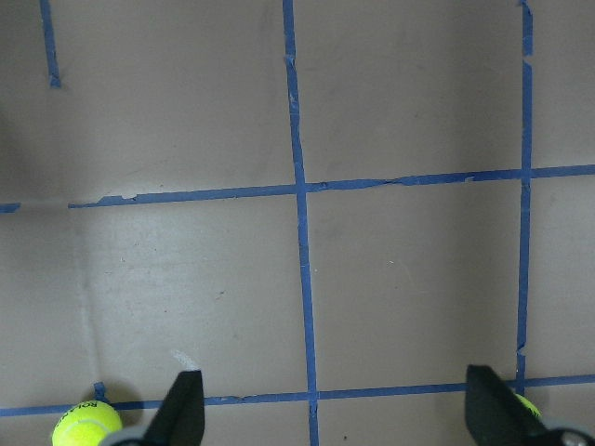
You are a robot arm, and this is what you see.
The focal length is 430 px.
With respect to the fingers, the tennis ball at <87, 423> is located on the left.
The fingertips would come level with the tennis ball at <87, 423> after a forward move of 27.2 centimeters.
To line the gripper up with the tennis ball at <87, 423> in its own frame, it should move 23.4 centimeters to the left and 17.6 centimeters down.
